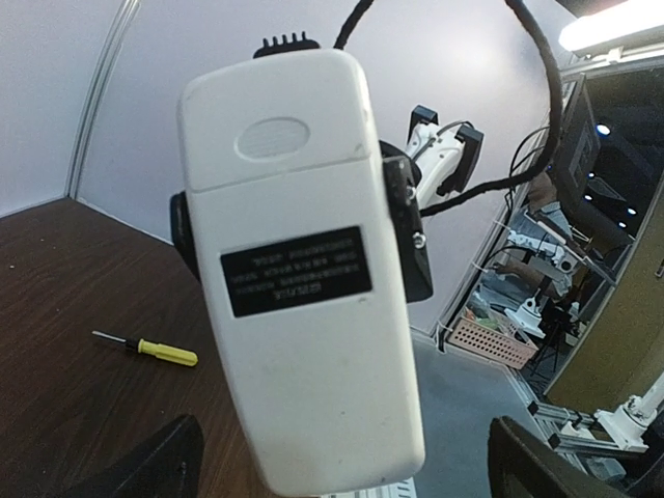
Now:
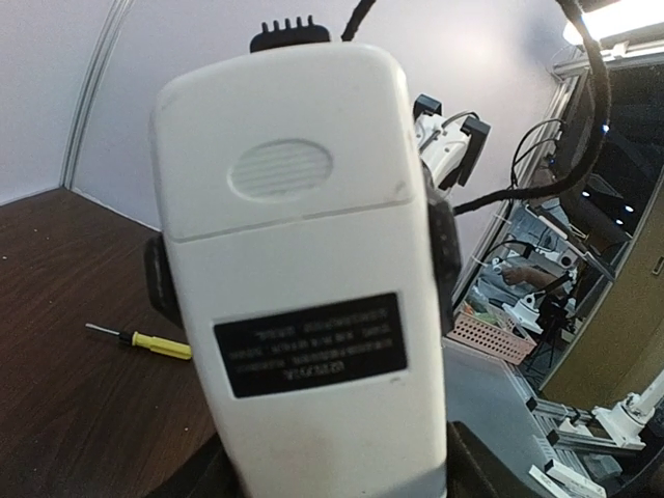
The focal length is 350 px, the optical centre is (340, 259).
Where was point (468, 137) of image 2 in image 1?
[462, 144]
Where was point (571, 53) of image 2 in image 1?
[567, 59]
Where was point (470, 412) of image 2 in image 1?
[469, 413]
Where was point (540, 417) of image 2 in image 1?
[541, 421]
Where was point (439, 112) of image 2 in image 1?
[435, 121]
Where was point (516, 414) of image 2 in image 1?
[516, 417]
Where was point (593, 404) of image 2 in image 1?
[596, 407]
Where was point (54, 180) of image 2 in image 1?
[59, 190]
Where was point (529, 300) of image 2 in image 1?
[530, 304]
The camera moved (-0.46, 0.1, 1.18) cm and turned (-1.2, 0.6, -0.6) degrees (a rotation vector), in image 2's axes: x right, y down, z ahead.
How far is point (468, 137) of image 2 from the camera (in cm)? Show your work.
Match in image 1: (462, 144)
Lens distortion: too large to triangulate
Estimated depth ≈ 35.4 cm
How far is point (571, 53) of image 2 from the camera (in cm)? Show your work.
Match in image 1: (567, 59)
Lens distortion: too large to triangulate
Estimated depth ≈ 59.5 cm
